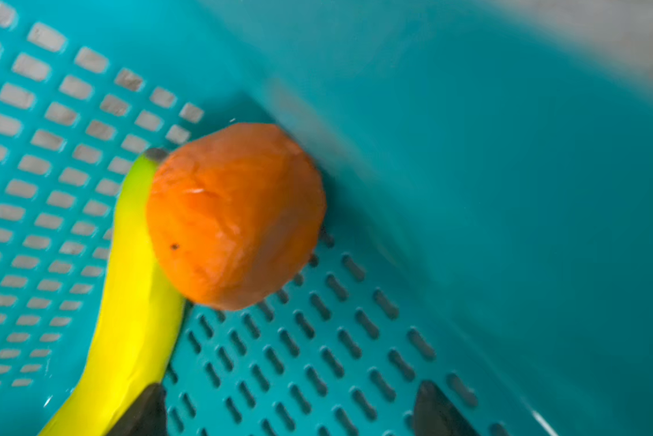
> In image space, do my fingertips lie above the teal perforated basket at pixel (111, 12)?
No.
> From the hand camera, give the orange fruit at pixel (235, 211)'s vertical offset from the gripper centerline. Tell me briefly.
It's 3.5 centimeters up.
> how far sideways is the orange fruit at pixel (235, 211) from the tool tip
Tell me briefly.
It's 1.3 centimeters left.
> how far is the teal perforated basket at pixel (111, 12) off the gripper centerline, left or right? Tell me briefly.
5.6 centimeters left.
